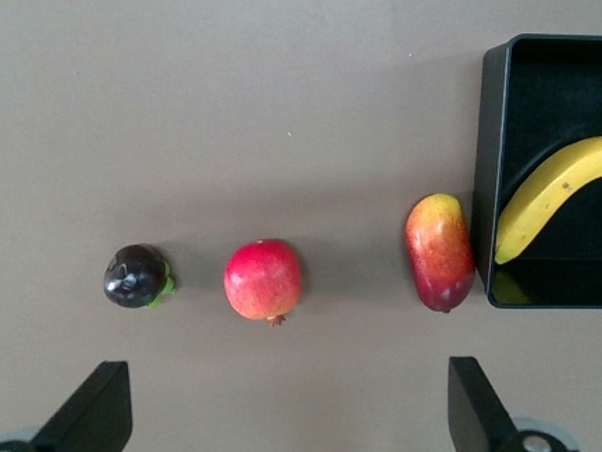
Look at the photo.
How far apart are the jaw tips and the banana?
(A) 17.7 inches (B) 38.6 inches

A

